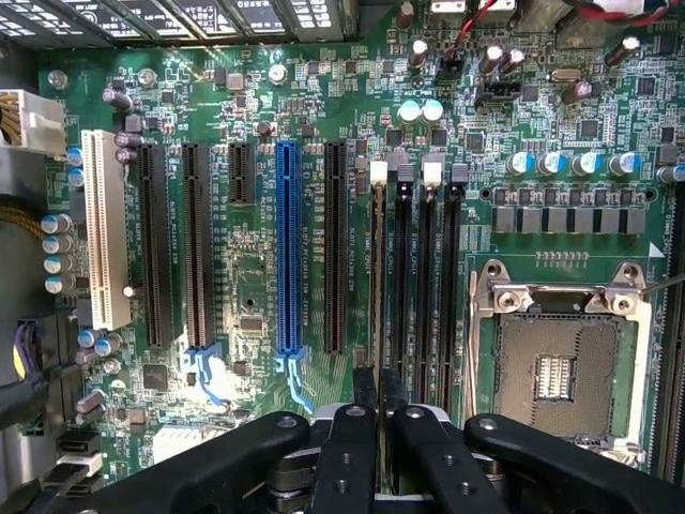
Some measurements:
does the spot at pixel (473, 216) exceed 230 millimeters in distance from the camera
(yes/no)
No

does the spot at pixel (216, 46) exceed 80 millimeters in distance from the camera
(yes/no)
Yes

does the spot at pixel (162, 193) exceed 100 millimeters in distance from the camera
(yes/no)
Yes

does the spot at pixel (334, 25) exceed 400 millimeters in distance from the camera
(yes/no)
No

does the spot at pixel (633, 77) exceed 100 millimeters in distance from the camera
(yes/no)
Yes

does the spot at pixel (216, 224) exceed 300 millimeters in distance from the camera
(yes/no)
No

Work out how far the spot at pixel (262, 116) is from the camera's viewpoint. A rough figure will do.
180 millimeters

